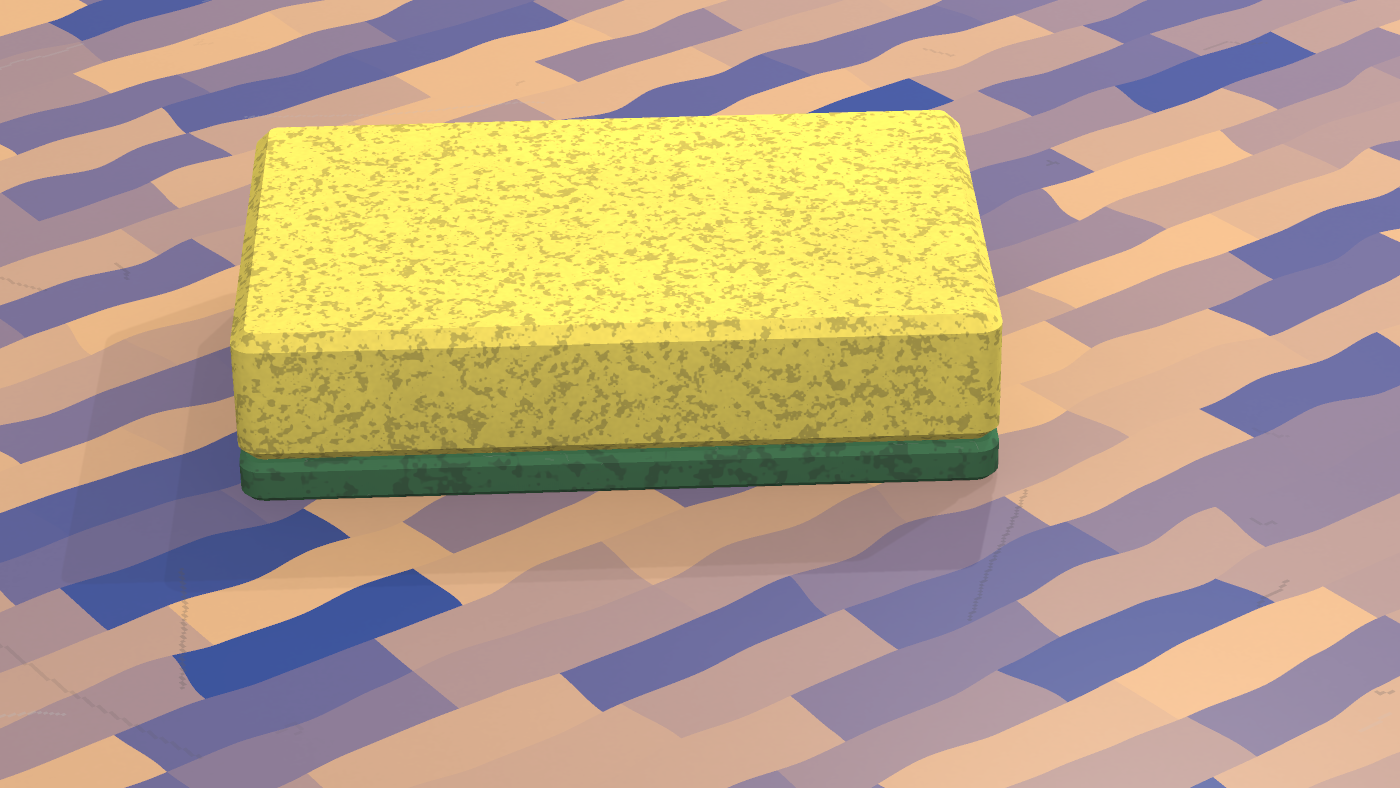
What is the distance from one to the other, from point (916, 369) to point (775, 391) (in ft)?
0.063

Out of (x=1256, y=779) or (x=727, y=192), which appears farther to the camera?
(x=727, y=192)

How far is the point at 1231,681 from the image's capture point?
0.506 metres

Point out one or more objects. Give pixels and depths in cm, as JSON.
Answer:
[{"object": "sponge", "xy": [614, 307], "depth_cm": 54.1}]

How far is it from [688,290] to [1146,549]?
71mm

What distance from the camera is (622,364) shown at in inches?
21.17

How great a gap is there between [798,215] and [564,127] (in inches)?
1.77

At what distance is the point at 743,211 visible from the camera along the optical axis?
1.855 ft

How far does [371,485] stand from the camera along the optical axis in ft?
1.790

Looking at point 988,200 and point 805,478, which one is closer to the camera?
point 805,478

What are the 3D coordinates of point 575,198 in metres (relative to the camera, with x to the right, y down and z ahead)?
(-0.018, -0.028, 0.570)

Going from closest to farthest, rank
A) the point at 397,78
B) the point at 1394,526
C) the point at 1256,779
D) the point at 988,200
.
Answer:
the point at 1256,779 → the point at 1394,526 → the point at 988,200 → the point at 397,78

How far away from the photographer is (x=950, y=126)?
589 millimetres

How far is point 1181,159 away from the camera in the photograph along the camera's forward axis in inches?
25.04

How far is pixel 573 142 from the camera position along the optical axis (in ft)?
1.921

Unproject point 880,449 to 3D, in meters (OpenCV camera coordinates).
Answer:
(0.025, 0.008, 0.546)

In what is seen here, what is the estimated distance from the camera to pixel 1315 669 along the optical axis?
0.508 metres

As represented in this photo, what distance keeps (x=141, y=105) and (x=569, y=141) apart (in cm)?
10.3
